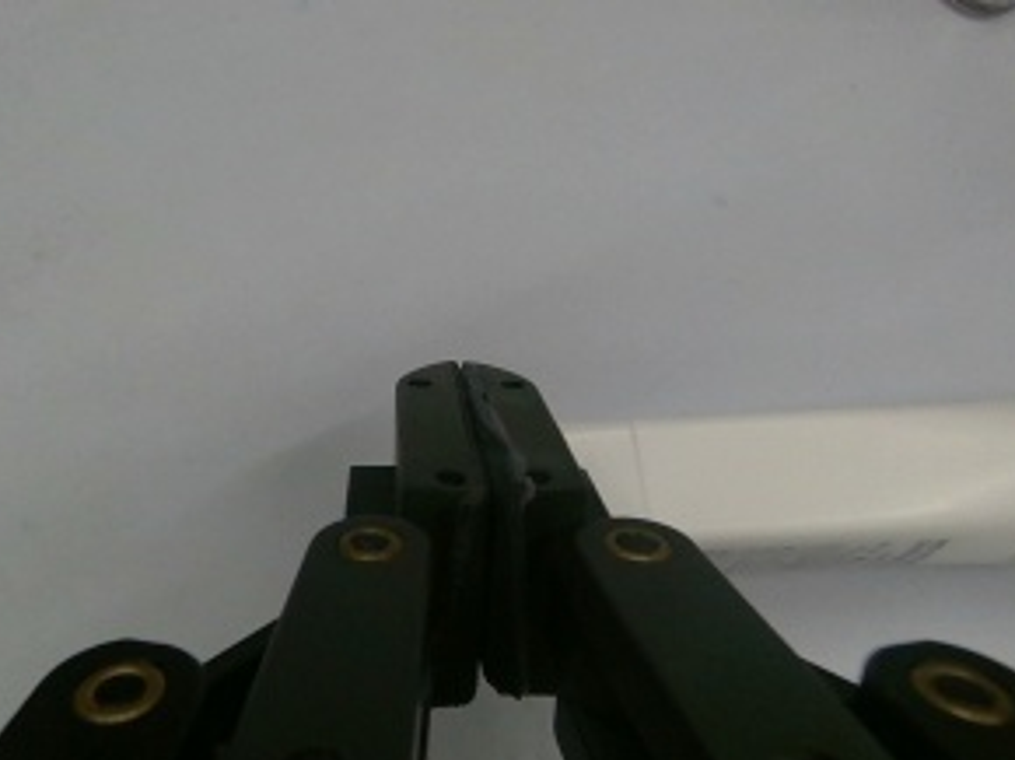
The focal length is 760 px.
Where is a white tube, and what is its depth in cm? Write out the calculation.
Location: (873, 481)
Opposite edges: (857, 410), (867, 560)
Size in pixels = √((867 - 857)² + (560 - 410)²) = 150 px
Physical size ≈ 2.1 cm
Depth = focal length × physical size / size in pixels = 760 × 2.1 / 150 = 10.6 cm
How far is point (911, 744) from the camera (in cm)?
5.7
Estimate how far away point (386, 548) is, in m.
0.07
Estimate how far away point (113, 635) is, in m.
0.12
